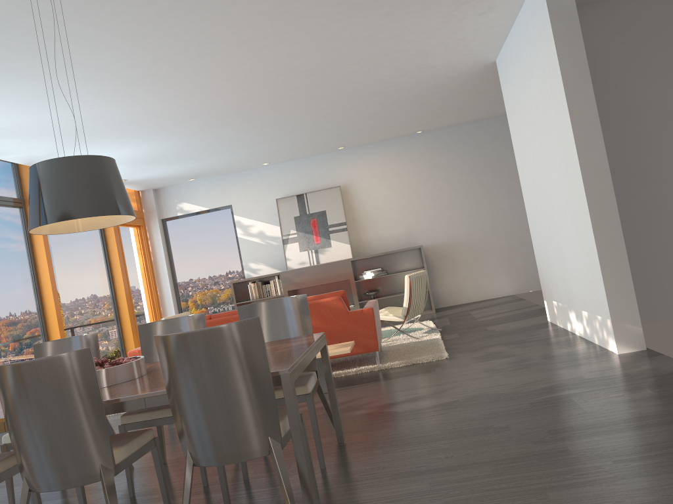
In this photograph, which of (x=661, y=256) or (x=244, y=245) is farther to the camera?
(x=244, y=245)

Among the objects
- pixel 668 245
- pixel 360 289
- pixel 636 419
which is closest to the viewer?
pixel 636 419

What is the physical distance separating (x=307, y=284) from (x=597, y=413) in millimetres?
6987

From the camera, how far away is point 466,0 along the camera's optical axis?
198 inches

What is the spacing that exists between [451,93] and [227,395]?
6.64m

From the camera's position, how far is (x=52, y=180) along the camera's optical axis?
305cm

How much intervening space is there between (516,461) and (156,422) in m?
2.02

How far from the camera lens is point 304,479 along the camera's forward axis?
8.30ft

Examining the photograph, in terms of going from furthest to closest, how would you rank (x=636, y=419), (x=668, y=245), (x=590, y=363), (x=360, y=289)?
1. (x=360, y=289)
2. (x=668, y=245)
3. (x=590, y=363)
4. (x=636, y=419)

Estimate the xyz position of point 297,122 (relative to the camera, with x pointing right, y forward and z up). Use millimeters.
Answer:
(-541, 8058, 1724)

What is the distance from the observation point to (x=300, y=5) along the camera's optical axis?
4.52 metres

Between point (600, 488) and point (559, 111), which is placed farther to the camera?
point (559, 111)

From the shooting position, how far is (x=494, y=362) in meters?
5.16

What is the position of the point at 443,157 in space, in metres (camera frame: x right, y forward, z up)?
(1.92, 10.44, 1.60)

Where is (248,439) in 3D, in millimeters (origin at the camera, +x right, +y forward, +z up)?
(-364, 2421, -801)

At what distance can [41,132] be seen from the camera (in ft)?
21.0

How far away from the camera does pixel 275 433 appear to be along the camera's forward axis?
2468 millimetres

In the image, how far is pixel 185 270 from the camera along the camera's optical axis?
36.3 ft

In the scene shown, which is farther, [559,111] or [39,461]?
[559,111]

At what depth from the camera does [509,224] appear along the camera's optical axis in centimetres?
1031

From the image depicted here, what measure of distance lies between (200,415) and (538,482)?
1.51m

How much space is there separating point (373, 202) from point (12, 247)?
581 cm

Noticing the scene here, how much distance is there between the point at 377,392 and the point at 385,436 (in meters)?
1.20
